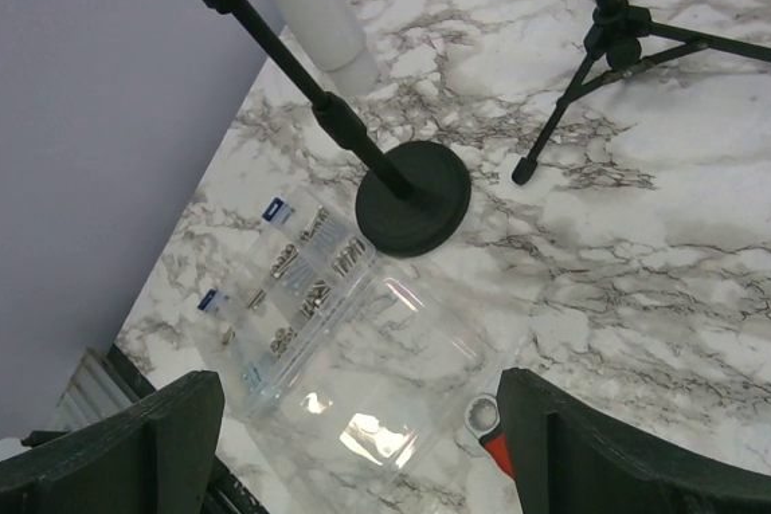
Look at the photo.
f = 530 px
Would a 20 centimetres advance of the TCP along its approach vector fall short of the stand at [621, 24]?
yes

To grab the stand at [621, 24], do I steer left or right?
right

